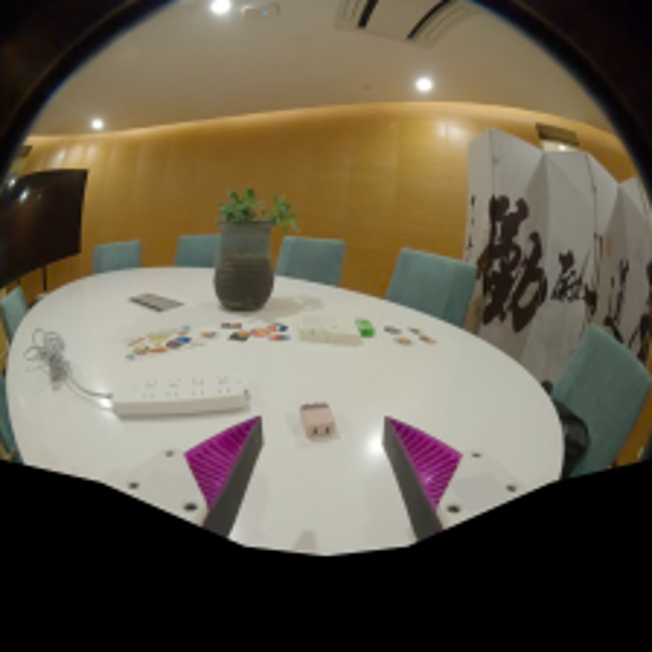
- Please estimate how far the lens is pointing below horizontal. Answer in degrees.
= 21
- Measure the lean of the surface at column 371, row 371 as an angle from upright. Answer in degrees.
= 90
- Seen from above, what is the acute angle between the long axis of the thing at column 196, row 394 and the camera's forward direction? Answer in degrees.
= 64
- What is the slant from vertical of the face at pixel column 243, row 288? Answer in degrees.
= 1
